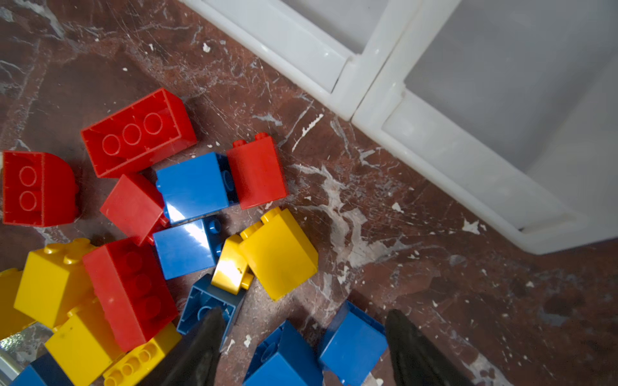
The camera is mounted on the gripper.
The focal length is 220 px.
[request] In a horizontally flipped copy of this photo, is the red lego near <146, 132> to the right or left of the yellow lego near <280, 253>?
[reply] right
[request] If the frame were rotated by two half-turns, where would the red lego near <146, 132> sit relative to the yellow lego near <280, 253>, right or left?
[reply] left
